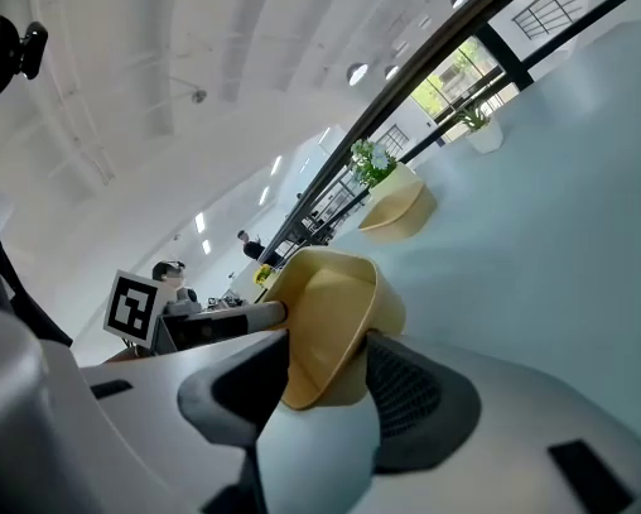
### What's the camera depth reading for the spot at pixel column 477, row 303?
12.7 centimetres

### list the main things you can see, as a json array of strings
["gripper fingers", "container in the gripper", "second container", "potted plants", "square black and white marker", "table surface", "people", "ceiling lights", "windows"]

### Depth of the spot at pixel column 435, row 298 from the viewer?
17.1 centimetres

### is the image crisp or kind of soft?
a bit soft and blurry

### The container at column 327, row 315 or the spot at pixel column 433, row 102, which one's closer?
the container at column 327, row 315

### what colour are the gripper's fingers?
black / dark grey

